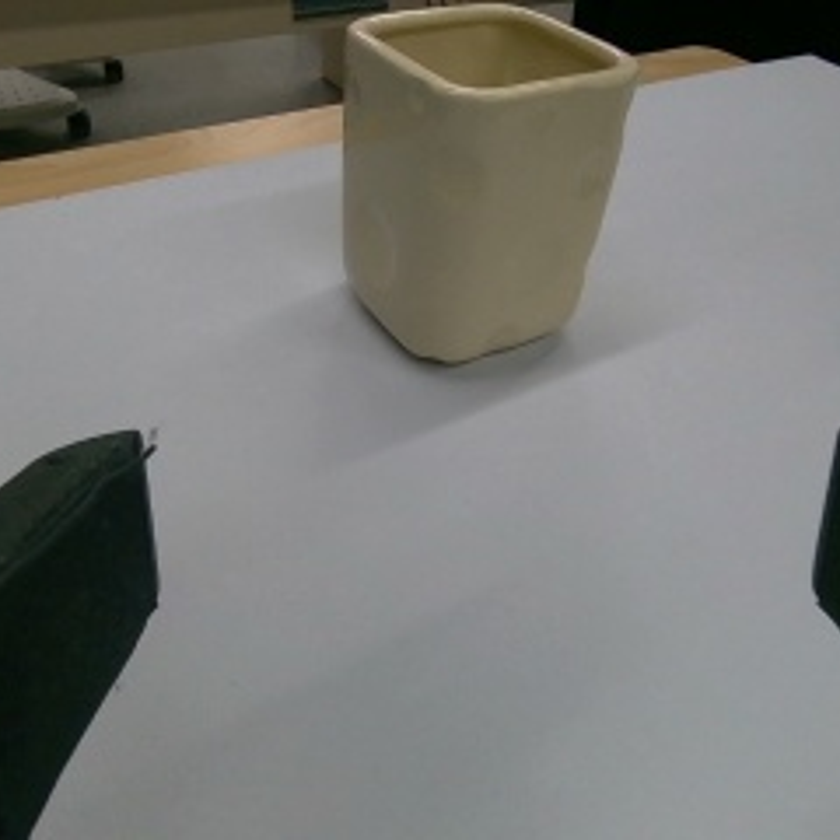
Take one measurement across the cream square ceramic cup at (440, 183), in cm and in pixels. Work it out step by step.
Actual span ≈ 9.6 cm
Opposite edges: (344, 183), (610, 183)
Span in pixels = 610 - 344 = 266 px
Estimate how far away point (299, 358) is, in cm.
29.4
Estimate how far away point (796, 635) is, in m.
0.217
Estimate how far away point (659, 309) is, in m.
0.335
